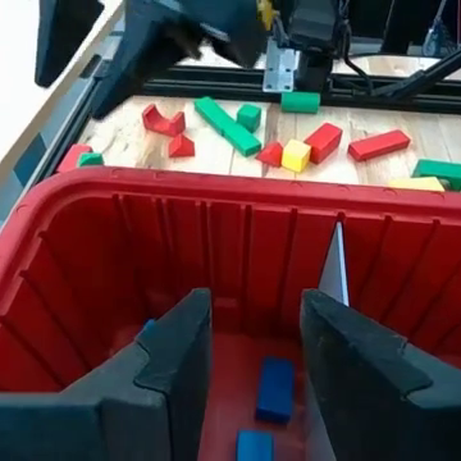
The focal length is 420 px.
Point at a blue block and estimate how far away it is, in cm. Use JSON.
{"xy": [273, 410], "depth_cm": 35.4}
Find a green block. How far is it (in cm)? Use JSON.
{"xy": [450, 172], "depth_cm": 54.8}
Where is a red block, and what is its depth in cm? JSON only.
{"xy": [370, 147], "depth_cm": 60.3}
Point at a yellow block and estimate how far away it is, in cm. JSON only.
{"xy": [296, 149], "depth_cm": 58.2}
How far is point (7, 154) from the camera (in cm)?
57.1
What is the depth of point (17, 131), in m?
0.599
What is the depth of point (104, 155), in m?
0.622
